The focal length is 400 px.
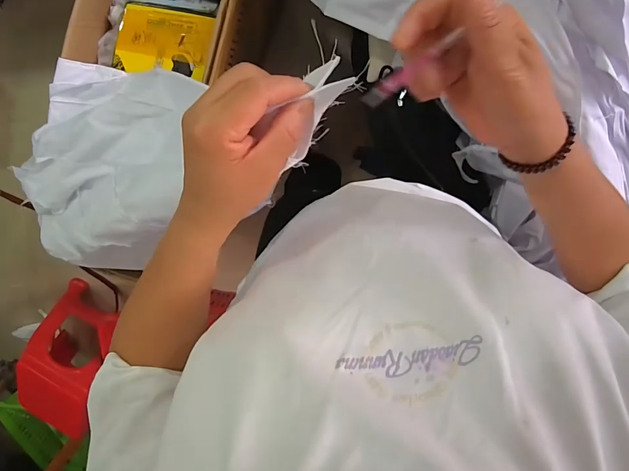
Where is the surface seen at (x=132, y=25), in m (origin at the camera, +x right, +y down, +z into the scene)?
(-0.325, -0.376, 0.596)

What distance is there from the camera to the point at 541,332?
0.187m

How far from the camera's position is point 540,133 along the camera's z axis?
0.606 feet

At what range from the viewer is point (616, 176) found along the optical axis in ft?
1.430

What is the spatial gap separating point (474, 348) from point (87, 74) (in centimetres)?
70.9

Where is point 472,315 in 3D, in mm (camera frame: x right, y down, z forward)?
(86, 45, 205)

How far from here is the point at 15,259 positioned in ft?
5.246

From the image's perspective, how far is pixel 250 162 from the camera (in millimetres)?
225

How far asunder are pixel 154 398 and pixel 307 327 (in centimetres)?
13.5

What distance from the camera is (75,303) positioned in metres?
1.285

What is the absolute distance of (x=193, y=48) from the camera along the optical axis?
24.19 inches

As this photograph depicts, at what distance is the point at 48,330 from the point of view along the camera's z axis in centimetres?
121.9

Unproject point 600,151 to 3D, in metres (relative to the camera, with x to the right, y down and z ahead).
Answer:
(0.364, -0.097, 0.406)

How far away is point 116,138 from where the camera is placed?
0.540m
